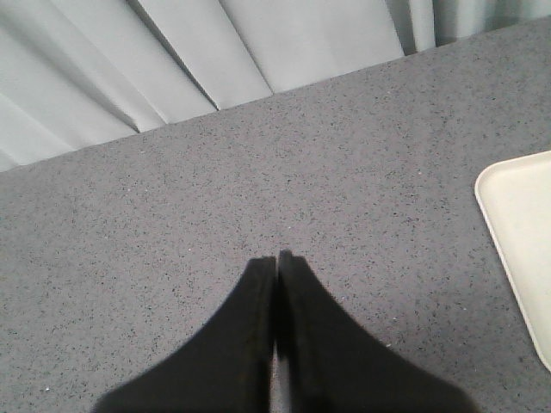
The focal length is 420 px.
Q1. From the camera, how far is the spot at (215, 184)?
A) 0.575 meters B) 1.067 meters
A1. A)

Q2. How far away does the spot at (250, 299) sit from the point where this was shot?
A) 0.060 meters B) 0.040 meters C) 0.026 meters D) 0.091 meters
A2. D)

Q3. Assess if the spot at (132, 182) is at a larger distance from the camera than the spot at (343, 190).
A) Yes B) No
A3. A)

